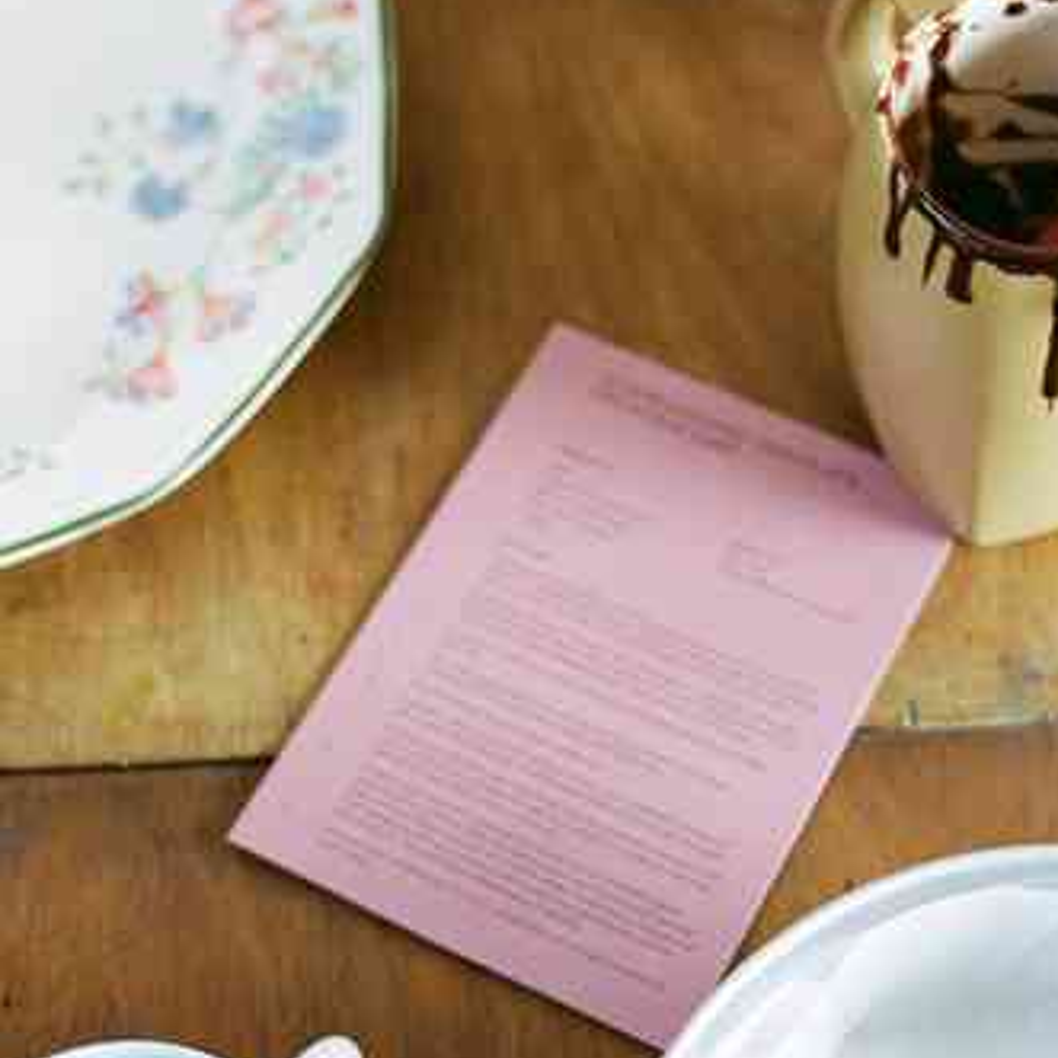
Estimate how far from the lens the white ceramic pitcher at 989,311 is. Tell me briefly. Roughly 947 millimeters from the viewpoint.
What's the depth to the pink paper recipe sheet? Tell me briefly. The depth is 1017 millimeters.
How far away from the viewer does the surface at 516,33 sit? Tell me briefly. Roughly 1139 millimeters from the viewpoint.
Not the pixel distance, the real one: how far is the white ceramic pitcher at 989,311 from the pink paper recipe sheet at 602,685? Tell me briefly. That's roughly 149 millimeters.
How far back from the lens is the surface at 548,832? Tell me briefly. I'd estimate 995 millimeters.
